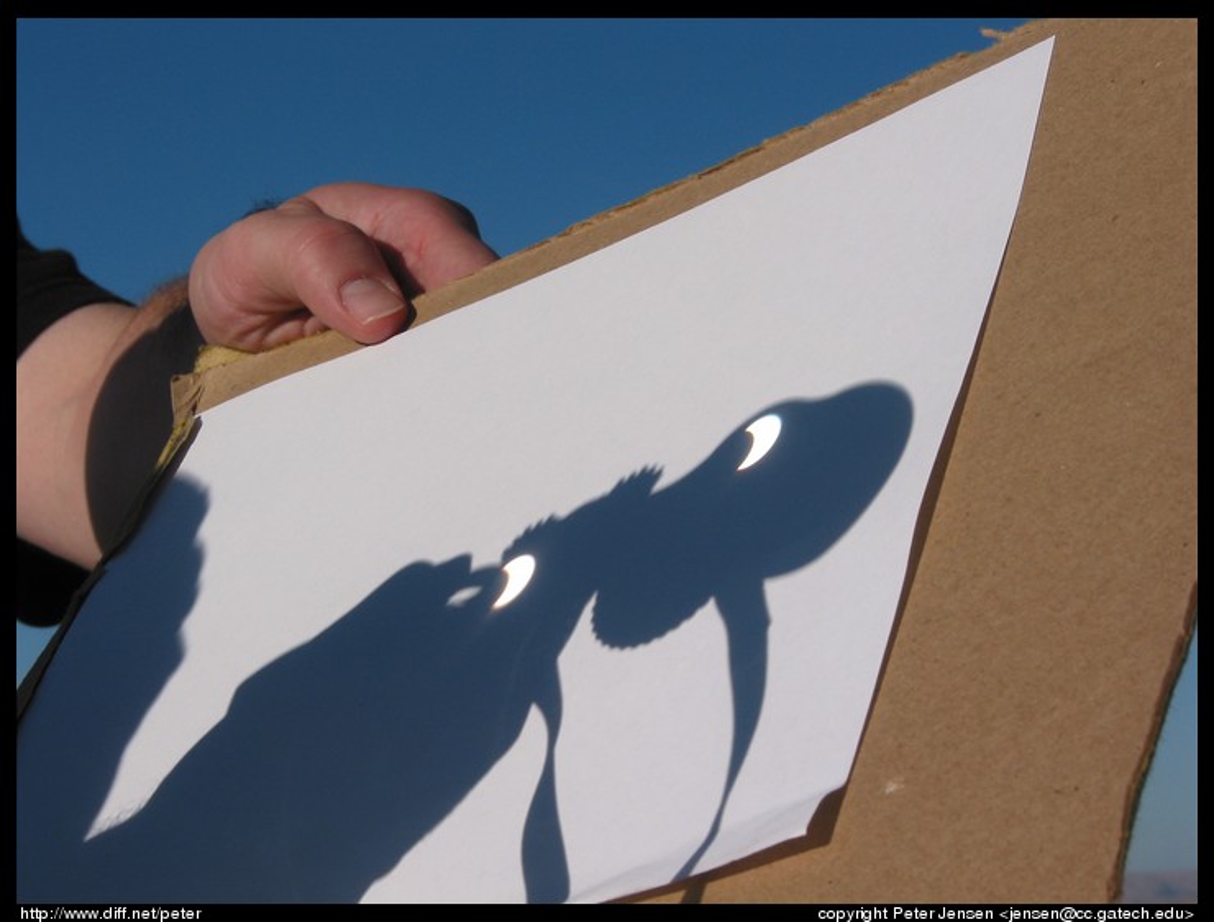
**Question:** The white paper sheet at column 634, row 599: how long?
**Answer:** approx. 300 mm

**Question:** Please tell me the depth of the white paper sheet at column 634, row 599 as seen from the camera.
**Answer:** approx. 390 mm

